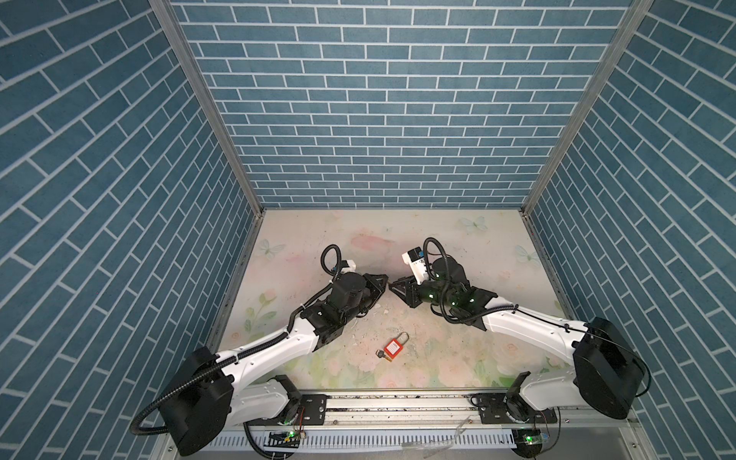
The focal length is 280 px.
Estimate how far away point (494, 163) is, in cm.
109.5
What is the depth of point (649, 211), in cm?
70.1
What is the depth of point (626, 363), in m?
0.448
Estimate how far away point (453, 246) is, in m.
1.116
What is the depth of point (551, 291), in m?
1.000
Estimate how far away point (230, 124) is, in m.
0.966
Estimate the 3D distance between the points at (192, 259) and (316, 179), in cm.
52.3
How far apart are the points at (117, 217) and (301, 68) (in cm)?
60.4
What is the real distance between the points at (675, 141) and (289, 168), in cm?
113.5
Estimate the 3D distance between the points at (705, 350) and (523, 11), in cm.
88.2
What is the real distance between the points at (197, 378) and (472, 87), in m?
0.977
